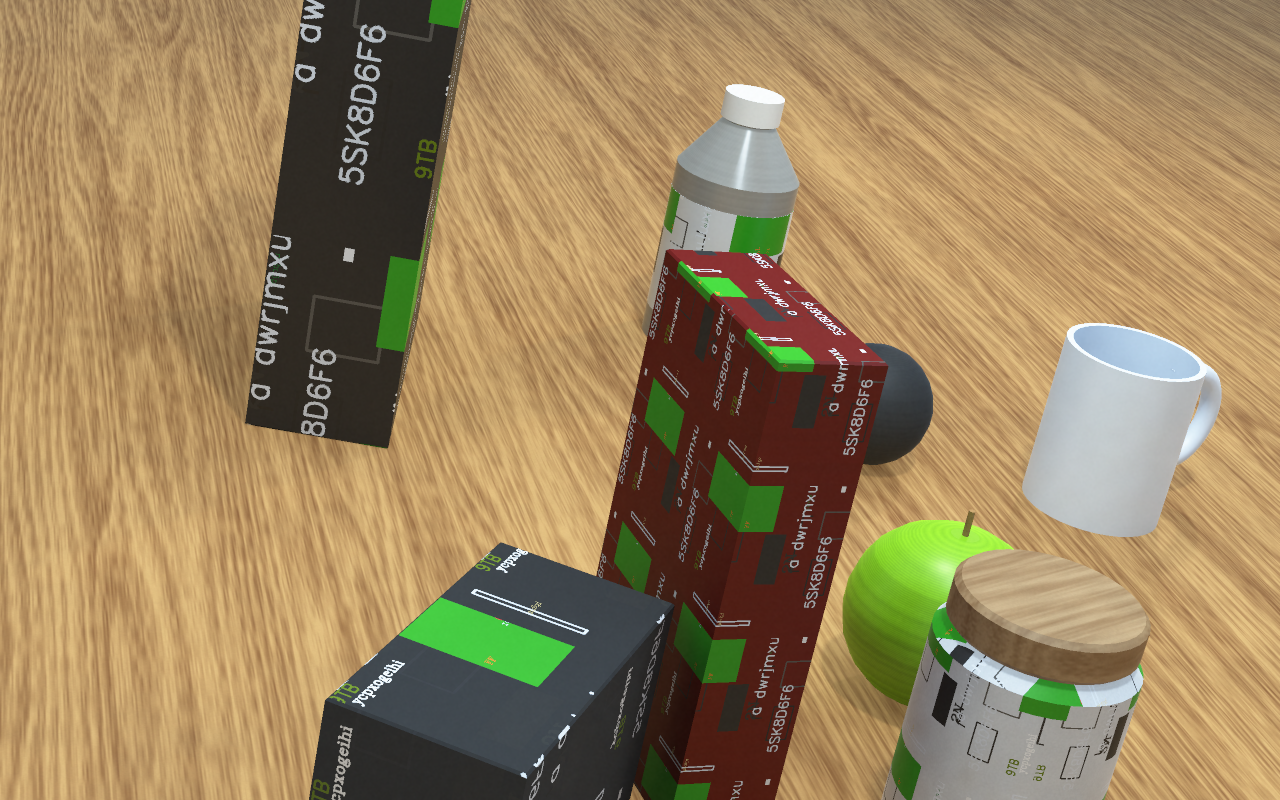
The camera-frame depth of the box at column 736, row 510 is 669 mm.
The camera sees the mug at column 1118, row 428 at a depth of 981 mm.
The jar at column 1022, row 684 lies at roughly 685 mm from the camera.
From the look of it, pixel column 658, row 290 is 723 mm from the camera.
